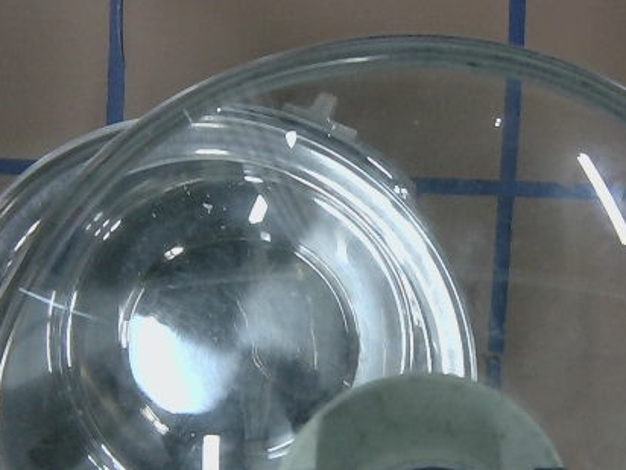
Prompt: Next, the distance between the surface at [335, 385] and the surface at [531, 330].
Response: 17.1cm

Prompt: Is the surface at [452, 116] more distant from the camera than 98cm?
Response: no

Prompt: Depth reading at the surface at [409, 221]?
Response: 28.4cm

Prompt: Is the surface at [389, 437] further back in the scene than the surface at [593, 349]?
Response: no

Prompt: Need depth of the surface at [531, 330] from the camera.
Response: 43.3cm

